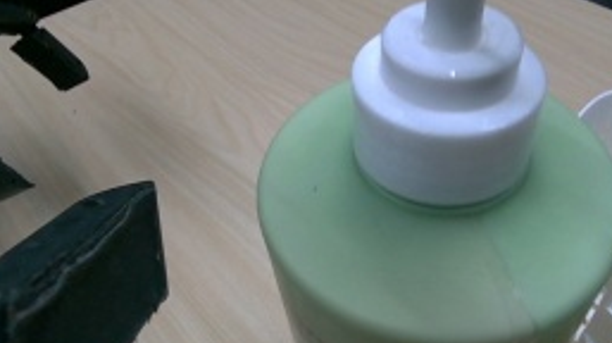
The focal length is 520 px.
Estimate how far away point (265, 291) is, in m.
0.296
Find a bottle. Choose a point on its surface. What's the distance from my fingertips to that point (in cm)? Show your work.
Where the fingertips would meet: pixel (409, 196), depth ≈ 11.2 cm
Bottle: pixel (441, 194), depth ≈ 9.7 cm
Ahead = object depth − fingertip depth = 9.7 − 11.2 = -1.5 cm
Right of the fingertips ≈ 0.5 cm
Down from the fingertips ≈ -0.1 cm
Distance = √(ahead² + right² + down²) = √((-1.5)² + 0.5² + (-0.1)²) = 1.6 cm
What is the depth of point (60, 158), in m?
0.376
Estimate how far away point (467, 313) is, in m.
0.093
